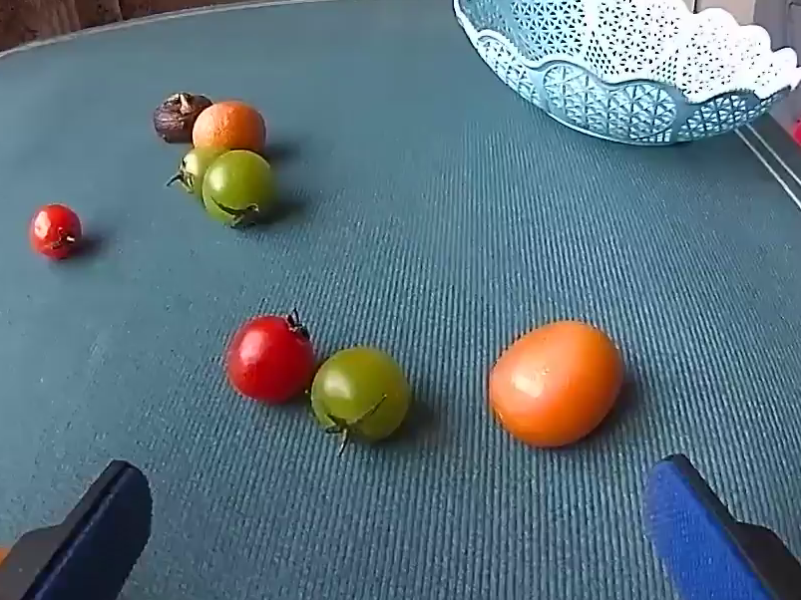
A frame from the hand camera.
### If we keep only the pixel columns to the right of the glossy green tomato @ <360, 389>'s center, is the smooth oval orange fruit @ <560, 380>'s center kept? Format: JSON
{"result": "yes"}

### Which direction, left or right, would you tug the smooth oval orange fruit @ <560, 380> to get it nearer the middle of the image? Format: JSON
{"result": "left"}

